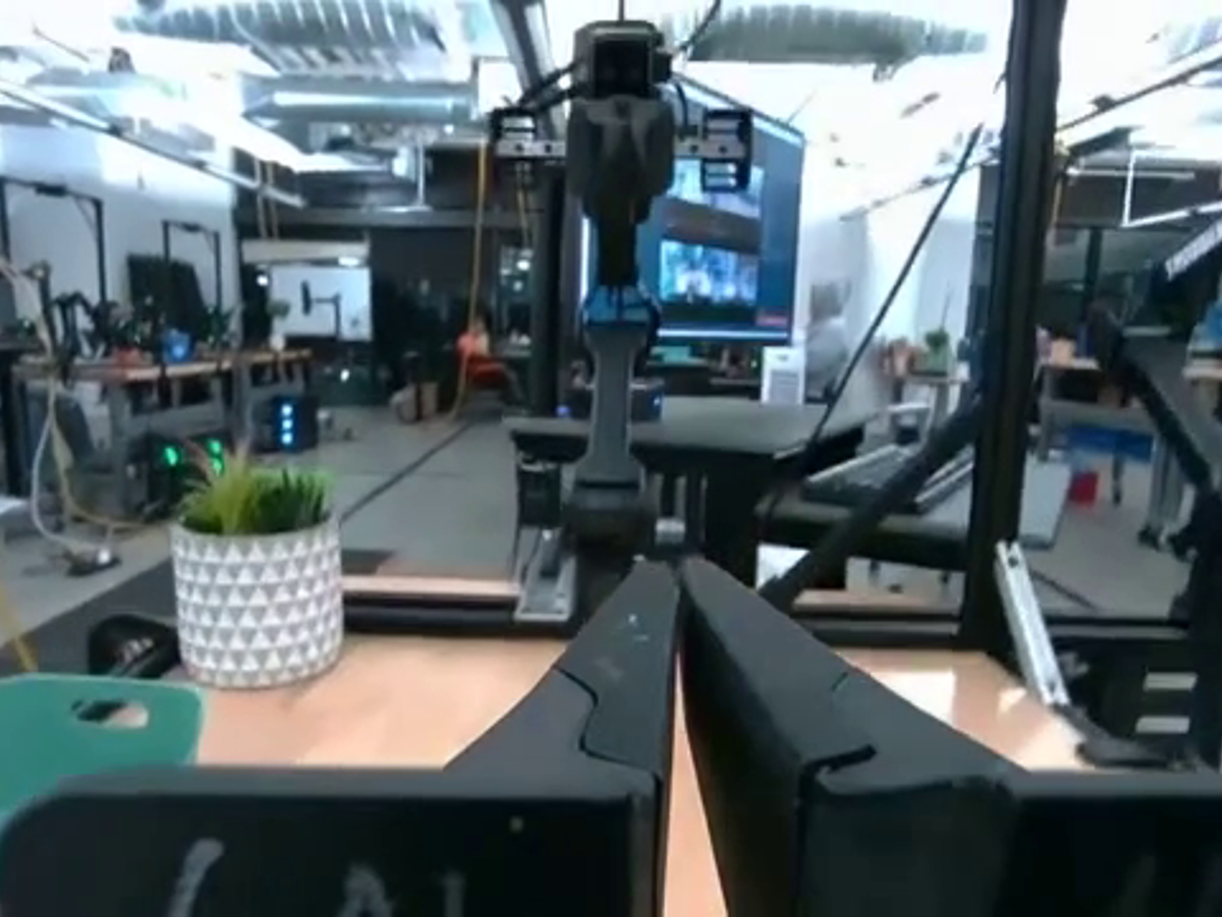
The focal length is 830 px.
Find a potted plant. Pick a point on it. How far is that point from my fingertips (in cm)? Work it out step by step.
Where the fingertips would meet: pixel (669, 611), depth: about 11.0 cm
Potted plant: pixel (255, 531), depth: about 65.5 cm
Ahead = object depth - fingertip depth = 65.5 - 11.0 = 54.5 cm
Right of the fingertips: about -27.8 cm
Down from the fingertips: about 3.2 cm
Distance = sqrt(ahead^2 + right^2 + down^2) = sqrt(54.5^2 + (-27.8)^2 + 3.2^2) = 61.3 cm
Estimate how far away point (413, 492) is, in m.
5.257
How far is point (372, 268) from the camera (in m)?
5.918
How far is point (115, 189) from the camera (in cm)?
526.5
